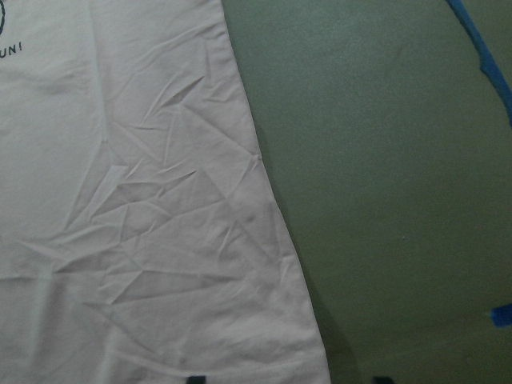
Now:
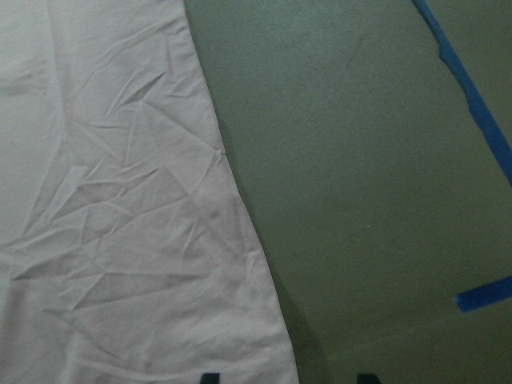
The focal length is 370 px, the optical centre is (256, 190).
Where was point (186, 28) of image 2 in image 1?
[225, 33]
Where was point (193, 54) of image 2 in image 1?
[231, 59]
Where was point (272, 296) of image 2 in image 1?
[306, 301]
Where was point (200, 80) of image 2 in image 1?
[238, 85]
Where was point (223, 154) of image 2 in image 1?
[260, 159]
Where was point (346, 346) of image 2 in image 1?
[378, 354]
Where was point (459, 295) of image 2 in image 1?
[494, 310]
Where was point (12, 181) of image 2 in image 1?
[54, 178]
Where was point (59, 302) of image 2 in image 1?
[98, 297]
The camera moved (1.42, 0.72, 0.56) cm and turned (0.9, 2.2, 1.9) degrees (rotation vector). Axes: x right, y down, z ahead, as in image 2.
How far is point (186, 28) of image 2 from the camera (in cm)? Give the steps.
In image 1: (225, 33)
Lens distortion: small
With the camera's turn undone = (225, 33) rotated by (-0.9, -2.2, -1.9) degrees = (206, 41)
Disparity in x = 206 - 186 = 20 px
Pixels from centre = 206 - 256 = -50 px
Depth = (focal length × move right - pixels from centre × move ahead) / disparity = (370 × 1.42 - (-50) × 0.56) / 20 = (525.4 - (-28)) / 20 = 553.4 / 20 = 27.7 cm
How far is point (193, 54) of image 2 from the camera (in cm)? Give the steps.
In image 1: (231, 59)
Lens distortion: small
With the camera's turn undone = (231, 59) rotated by (-0.9, -2.2, -1.9) degrees = (213, 66)
Disparity in x = 213 - 193 = 20 px
Pixels from centre = 213 - 256 = -43 px
Depth = (focal length × move right - pixels from centre × move ahead) / disparity = (370 × 1.42 - (-43) × 0.56) / 20 = (525.4 - (-24.08)) / 20 = 549.48 / 20 = 27.5 cm
